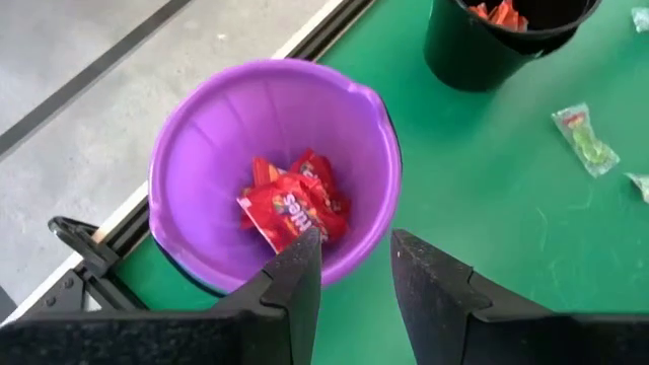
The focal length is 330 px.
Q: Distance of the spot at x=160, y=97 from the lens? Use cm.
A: 132.8 cm
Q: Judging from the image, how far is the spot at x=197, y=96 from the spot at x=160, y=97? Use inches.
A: 50.2 in
